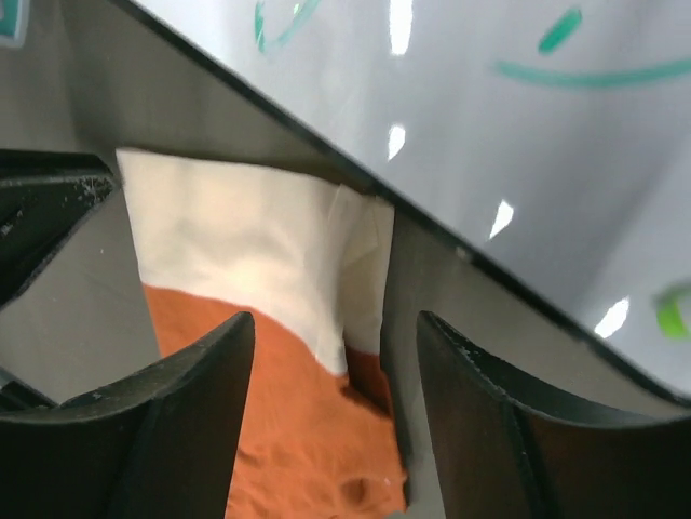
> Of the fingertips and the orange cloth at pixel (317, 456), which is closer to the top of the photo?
The fingertips.
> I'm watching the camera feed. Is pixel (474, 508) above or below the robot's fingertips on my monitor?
Below.
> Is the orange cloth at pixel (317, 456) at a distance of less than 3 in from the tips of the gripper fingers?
No.
